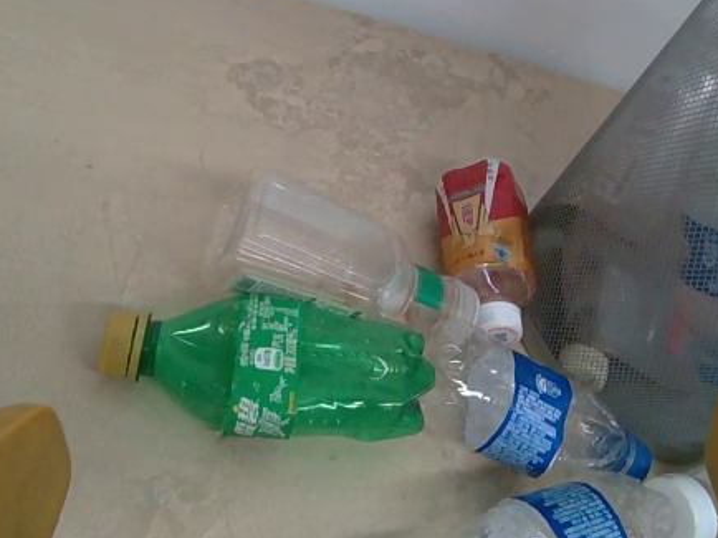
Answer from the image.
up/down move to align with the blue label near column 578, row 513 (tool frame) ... down: 0.198 m
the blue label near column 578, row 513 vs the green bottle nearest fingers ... the green bottle
